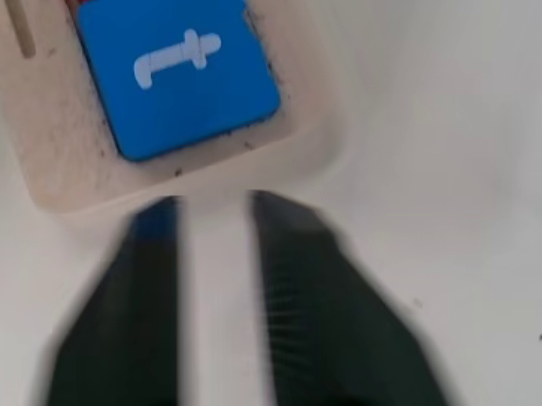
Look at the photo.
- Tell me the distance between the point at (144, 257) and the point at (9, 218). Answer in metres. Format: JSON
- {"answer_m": 0.063}
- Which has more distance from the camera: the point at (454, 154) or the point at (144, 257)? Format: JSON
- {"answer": "point at (454, 154)"}
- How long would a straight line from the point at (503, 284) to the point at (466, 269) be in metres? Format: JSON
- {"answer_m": 0.009}
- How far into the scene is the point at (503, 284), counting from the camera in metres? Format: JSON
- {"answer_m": 0.137}
